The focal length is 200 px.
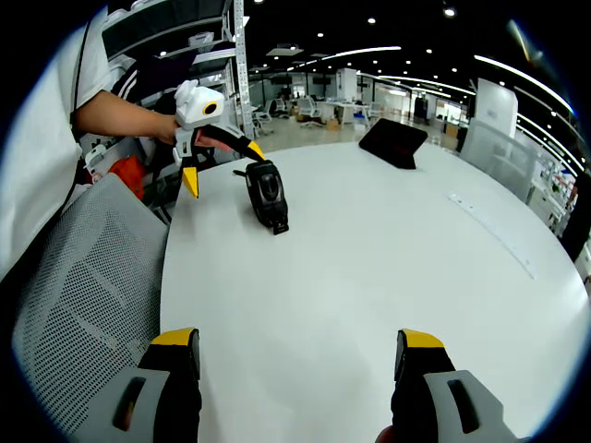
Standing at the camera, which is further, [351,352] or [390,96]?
[390,96]

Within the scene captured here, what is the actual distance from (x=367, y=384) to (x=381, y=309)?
8.2cm

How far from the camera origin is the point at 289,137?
3.361m

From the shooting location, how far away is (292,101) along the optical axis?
432.1 centimetres

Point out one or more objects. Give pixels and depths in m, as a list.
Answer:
- tape measure (268, 194): 0.262 m

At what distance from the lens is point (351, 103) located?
155.75 inches

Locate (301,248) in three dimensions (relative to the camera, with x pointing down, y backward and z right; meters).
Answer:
(0.020, -0.255, 0.004)

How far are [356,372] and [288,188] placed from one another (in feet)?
1.092

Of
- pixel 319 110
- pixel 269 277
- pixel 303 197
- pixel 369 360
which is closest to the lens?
pixel 369 360

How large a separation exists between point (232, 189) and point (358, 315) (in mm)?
346

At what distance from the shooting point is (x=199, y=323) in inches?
6.89

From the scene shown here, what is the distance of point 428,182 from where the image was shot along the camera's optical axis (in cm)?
40.9

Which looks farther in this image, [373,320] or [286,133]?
[286,133]

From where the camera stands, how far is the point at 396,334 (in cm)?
15.9

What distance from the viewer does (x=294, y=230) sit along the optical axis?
0.935 ft

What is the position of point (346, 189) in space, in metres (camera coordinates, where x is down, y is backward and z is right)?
(-0.087, -0.372, 0.095)

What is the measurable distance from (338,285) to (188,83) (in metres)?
0.371

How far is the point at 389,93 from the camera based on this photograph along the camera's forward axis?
411.6 centimetres
